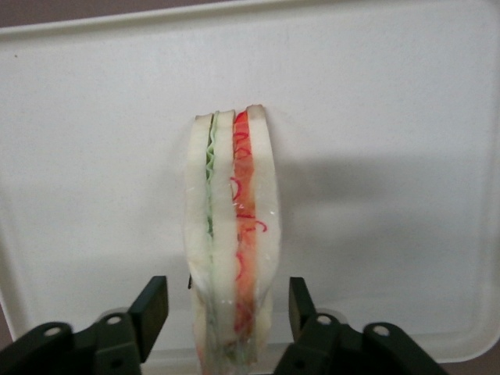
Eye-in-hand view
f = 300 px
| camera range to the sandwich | 14.6 centimeters |
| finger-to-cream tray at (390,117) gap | 15.1 centimeters |
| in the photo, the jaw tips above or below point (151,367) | above |
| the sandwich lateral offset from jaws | right 0.2 centimeters |
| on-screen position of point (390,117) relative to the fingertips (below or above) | above |
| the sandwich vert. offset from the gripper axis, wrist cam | up 3.4 centimeters |
